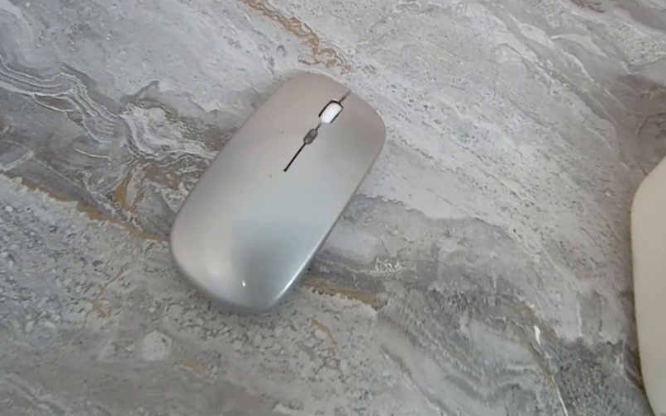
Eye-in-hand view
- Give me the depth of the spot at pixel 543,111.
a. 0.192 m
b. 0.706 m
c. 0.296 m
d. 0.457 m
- c
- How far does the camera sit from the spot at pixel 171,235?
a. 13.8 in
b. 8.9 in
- b
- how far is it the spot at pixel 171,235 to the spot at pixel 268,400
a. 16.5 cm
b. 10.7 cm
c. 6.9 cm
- c
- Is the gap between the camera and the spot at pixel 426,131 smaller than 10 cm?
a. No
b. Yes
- a
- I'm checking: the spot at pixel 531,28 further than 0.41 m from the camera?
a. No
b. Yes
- a
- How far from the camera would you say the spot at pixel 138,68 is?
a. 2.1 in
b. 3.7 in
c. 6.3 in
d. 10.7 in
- d
